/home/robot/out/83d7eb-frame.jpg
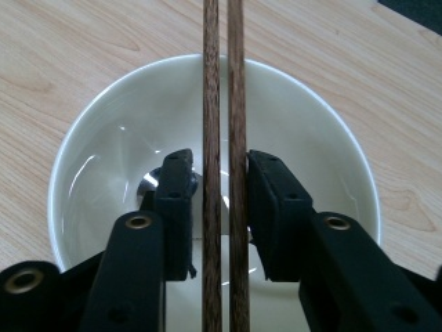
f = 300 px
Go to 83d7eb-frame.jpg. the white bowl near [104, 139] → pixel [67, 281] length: 0.074 metres
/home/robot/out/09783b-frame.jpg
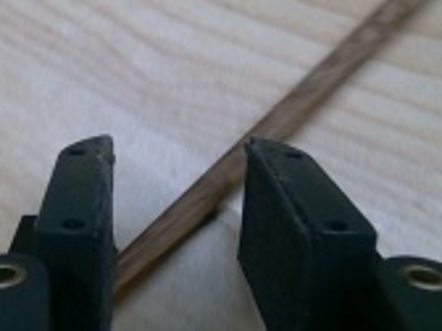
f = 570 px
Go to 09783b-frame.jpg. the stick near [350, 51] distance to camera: 0.137 metres
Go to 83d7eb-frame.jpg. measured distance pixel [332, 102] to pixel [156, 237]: 0.195 metres
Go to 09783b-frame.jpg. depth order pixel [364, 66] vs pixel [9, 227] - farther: Pixel [364, 66]
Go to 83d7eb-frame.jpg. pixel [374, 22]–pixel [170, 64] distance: 0.222 metres
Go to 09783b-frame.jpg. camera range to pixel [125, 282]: 0.106 metres
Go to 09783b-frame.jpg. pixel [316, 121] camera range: 0.127 metres
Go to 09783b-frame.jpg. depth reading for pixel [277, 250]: 0.080 metres
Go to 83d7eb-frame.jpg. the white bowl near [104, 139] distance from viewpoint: 0.124 metres
